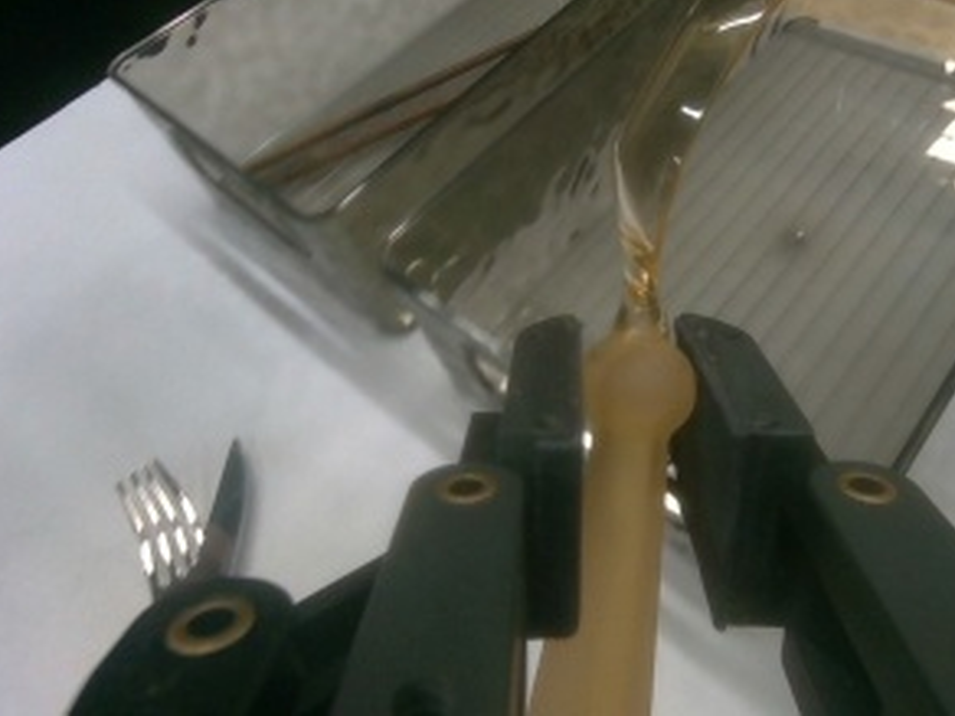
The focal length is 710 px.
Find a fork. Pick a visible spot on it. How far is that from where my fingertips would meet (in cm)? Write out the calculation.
Where the fingertips would meet: at (621, 365), depth ≈ 11.2 cm
Fork: at (158, 508), depth ≈ 26.6 cm
Ahead = object depth - fingertip depth = 26.6 - 11.2 = 15.4 cm
Right of the fingertips ≈ -16.2 cm
Down from the fingertips ≈ 6.3 cm
Straight-line distance = sqrt(ahead^2 + right^2 + down^2) = sqrt(15.4^2 + (-16.2)^2 + 6.3^2) = 23.2 cm
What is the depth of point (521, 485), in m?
0.070
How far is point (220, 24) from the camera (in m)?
0.318
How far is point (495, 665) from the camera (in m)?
0.048
